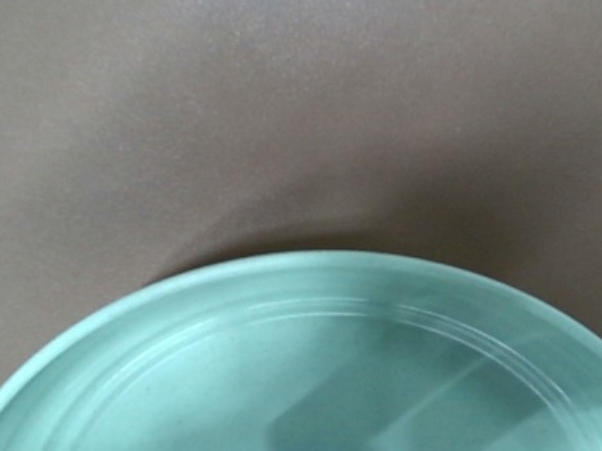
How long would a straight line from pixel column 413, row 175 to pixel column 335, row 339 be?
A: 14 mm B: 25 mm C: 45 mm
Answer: C: 45 mm
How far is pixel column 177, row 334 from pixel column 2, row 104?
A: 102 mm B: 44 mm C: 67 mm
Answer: C: 67 mm
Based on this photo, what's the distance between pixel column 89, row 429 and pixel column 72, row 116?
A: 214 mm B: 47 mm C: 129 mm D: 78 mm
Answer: D: 78 mm
